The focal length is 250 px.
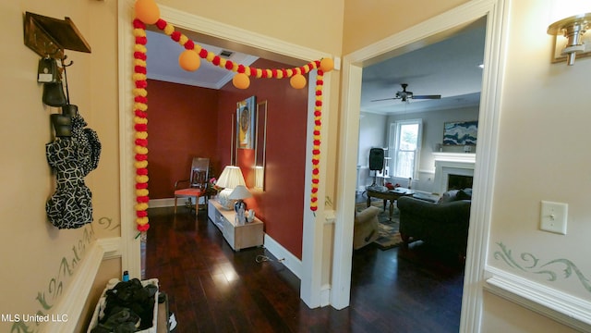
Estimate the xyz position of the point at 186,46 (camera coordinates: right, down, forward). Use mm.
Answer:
(-671, -733, 1524)

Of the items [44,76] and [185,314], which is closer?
[44,76]

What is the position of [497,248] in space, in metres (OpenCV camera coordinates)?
(0.96, 0.39, 1.18)

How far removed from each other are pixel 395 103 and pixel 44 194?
7.15 m

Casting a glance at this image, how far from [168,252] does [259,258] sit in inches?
46.0

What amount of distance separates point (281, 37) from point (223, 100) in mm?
3821

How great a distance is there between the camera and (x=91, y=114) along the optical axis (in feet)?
4.24

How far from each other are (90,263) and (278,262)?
209cm

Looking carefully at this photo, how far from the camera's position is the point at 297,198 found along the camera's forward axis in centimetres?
275

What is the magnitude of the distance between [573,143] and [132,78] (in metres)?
2.05

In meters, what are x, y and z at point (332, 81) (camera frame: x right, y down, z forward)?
(0.32, -0.72, 2.12)

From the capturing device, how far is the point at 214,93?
18.7 feet

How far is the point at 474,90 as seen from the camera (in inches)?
197

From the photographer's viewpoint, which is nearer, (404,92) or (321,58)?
(321,58)

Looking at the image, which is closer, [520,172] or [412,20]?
[520,172]

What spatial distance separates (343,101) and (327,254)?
136 cm

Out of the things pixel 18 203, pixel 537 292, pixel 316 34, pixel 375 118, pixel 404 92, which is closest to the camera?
pixel 18 203

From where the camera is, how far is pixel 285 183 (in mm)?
2984

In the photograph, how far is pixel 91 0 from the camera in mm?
1263

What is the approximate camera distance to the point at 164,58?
403 centimetres

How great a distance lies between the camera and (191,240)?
11.7 feet

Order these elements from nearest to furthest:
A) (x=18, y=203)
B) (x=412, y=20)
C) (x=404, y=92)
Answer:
(x=18, y=203) < (x=412, y=20) < (x=404, y=92)

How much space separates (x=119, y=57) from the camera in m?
1.33
